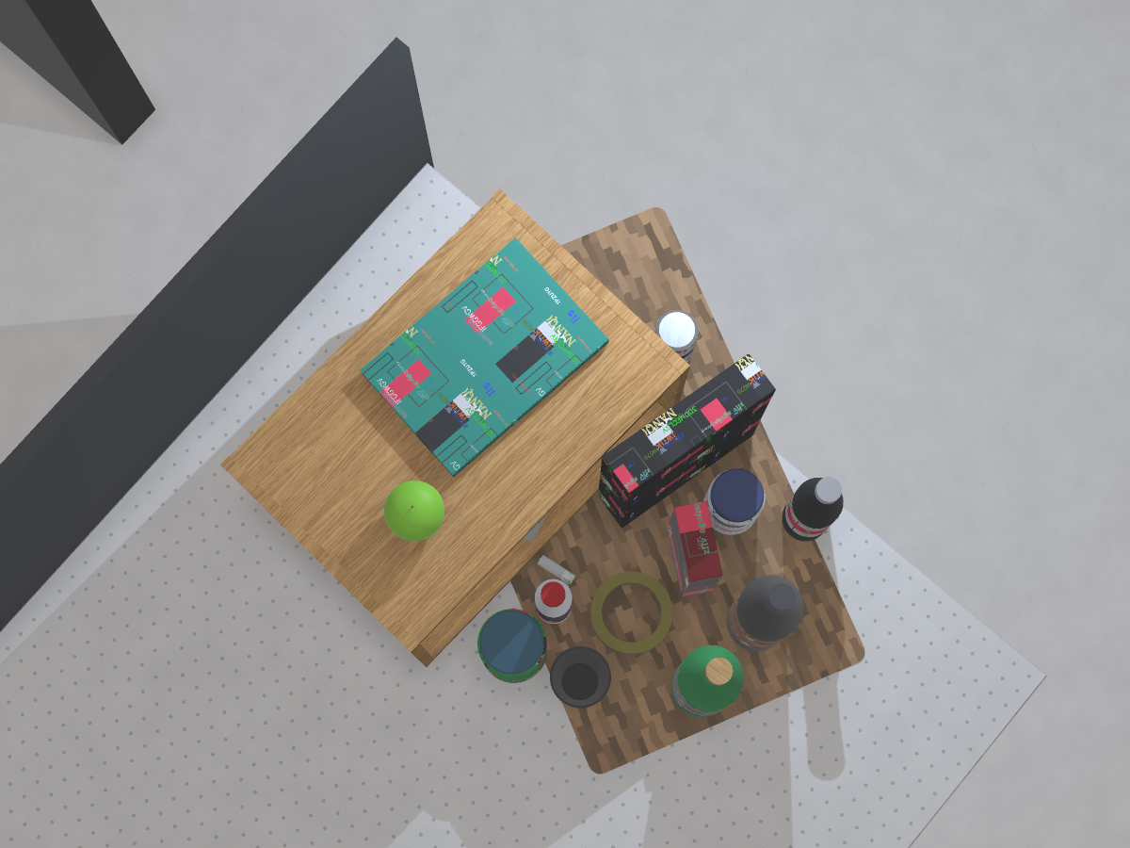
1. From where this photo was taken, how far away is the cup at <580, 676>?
2.43 m.
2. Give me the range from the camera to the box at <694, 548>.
Looks like 2.29 m.
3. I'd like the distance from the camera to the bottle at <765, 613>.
Maybe 2.21 m.
